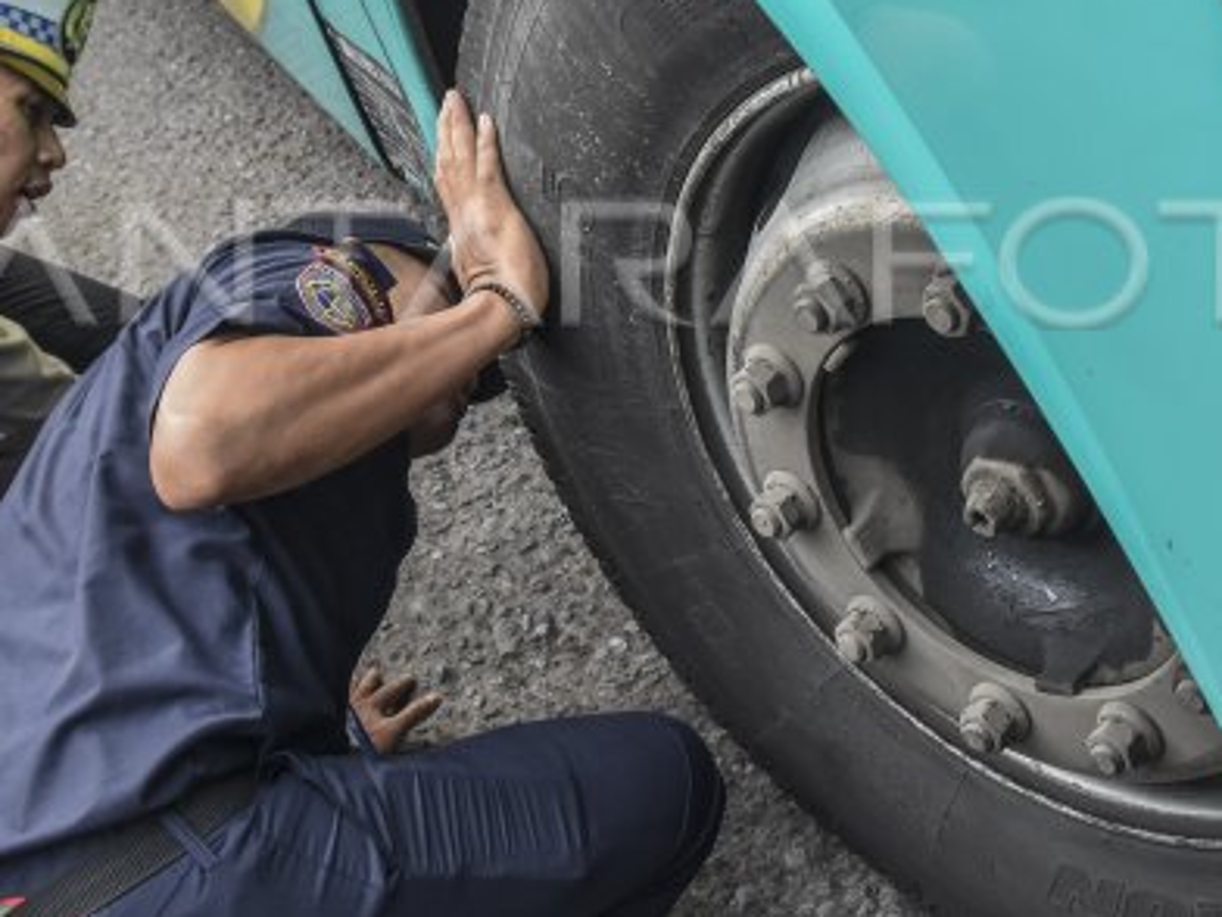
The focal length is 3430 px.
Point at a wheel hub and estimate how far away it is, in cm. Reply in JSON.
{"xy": [936, 497], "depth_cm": 238.6}
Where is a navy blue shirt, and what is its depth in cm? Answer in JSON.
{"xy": [132, 612], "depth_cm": 257.6}
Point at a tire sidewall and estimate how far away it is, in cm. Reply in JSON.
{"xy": [678, 538], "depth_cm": 259.4}
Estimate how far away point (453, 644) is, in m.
3.147
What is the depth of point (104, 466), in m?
2.597
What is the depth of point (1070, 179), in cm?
193.3
